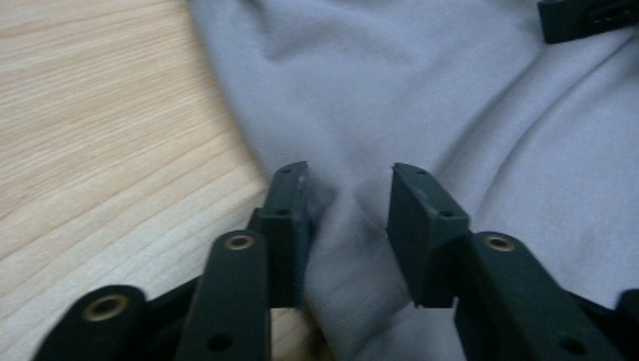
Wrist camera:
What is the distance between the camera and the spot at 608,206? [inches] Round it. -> 4
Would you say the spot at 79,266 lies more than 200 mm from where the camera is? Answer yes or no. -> no
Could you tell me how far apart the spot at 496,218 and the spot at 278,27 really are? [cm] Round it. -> 11
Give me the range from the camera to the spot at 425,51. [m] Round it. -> 0.15
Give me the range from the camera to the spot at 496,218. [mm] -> 100
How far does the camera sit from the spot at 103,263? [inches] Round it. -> 4
